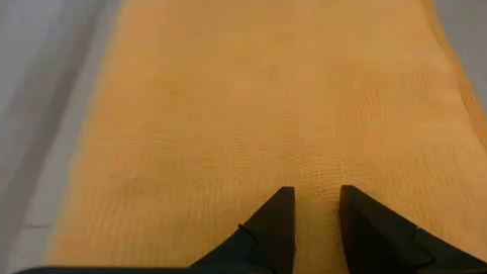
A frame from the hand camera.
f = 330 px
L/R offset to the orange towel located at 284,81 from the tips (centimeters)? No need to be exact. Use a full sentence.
The lateral shift required before the jaws line up with the orange towel located at 284,81 is 1 cm left.
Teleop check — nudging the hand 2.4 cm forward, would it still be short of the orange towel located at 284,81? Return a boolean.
True
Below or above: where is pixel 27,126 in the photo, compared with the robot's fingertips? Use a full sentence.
In the photo, pixel 27,126 is above the robot's fingertips.
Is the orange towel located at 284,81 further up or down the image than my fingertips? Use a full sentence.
In the image, the orange towel located at 284,81 appears further up.
